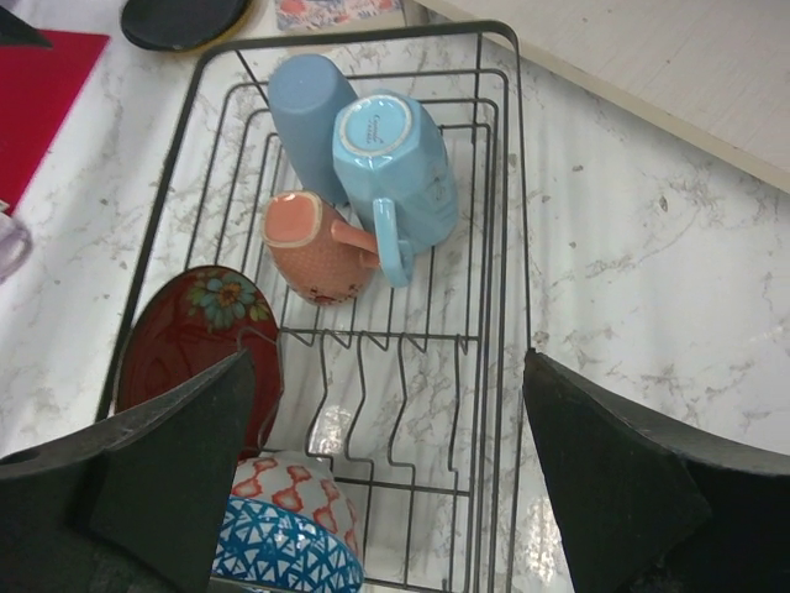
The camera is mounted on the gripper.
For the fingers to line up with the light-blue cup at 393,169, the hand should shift 0.3 cm right.
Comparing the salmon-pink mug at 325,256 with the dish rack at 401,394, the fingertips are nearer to the salmon-pink mug.
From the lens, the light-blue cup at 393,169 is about 29.8 cm away.
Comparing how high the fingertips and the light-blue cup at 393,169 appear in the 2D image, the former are lower.
